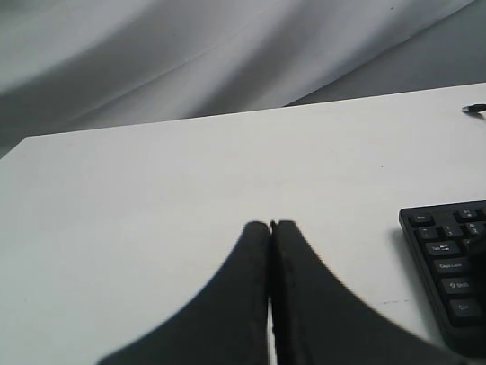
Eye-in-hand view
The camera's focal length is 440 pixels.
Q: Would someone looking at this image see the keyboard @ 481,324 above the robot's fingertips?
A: No
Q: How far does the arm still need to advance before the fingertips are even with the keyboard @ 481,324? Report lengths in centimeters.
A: 12.7 cm
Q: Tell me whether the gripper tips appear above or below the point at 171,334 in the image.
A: Above
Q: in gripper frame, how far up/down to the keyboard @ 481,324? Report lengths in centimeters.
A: Down by 12.9 cm
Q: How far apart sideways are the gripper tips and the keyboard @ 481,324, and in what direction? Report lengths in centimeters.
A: Right by 13.6 cm
